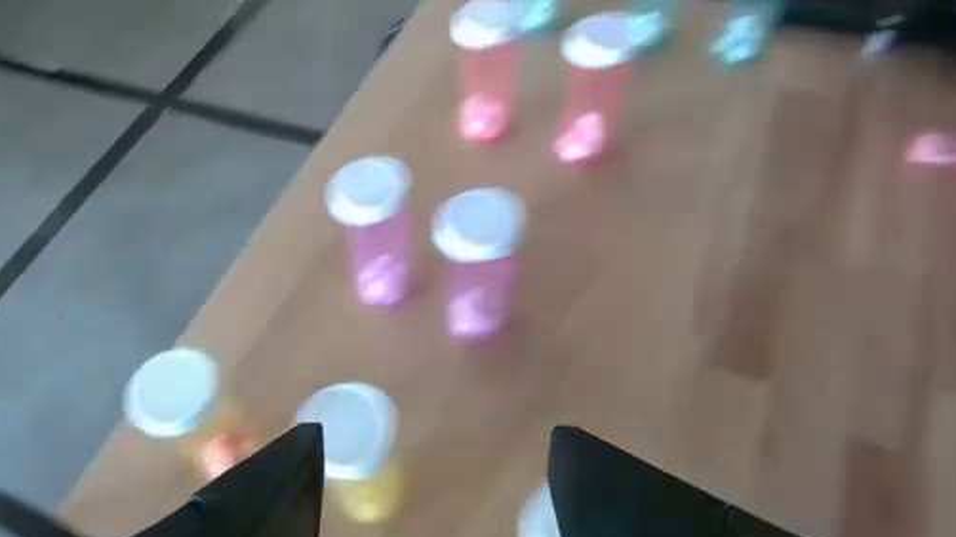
Query: With y pointing up, when moving the mouse from the white cap at (478,219) to the pink medicine bottle at (484,29), is the vertical offset negative or positive?
Result: positive
Query: If the items were numbered upward starting from the bottom of the picture, which of the pink medicine bottle at (484,29) or the white cap at (478,219) gets the larger number?
Result: the pink medicine bottle
